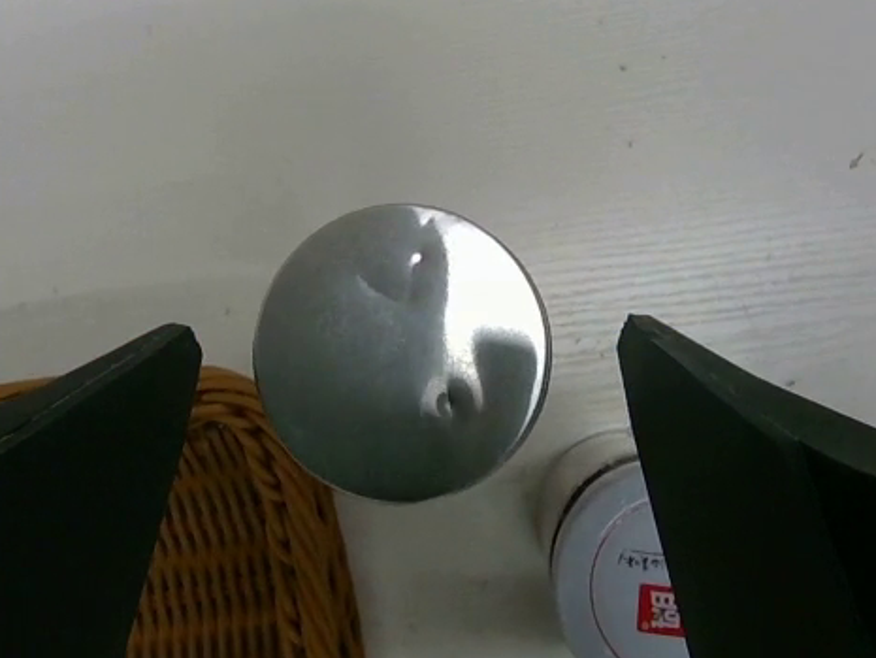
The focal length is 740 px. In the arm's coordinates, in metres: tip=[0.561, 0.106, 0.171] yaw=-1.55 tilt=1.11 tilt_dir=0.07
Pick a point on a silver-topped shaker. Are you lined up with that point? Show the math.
Silver-topped shaker: pixel (400, 387)
Where the gripper would land if lowered straight down: (405, 338)
Gap right in the image ≈ 0.000 m
Gap up in the image ≈ -0.010 m
Image right, in the arm's axes = (cos(yaw), sin(yaw)) = (cos(-1.55), sin(-1.55)) = (0.021, -1.000)
Image up, in the arm's axes = (-sin(yaw), cos(yaw)) = (1.000, 0.021)
Move = gap right × image right + gap up × image up = 0.000 × (0.021, -1.000) + (-0.010) × (1.000, 0.021) = (-0.010, 0.000) m
Target = tip + move = (0.561, 0.106) + (-0.010, 0.000) = (0.551, 0.106) m
Distance to move = √((-0.010)² + 0.000²) = 0.010 m
Lined up (within 0.02 m)? 0.010 < 0.02, so yes
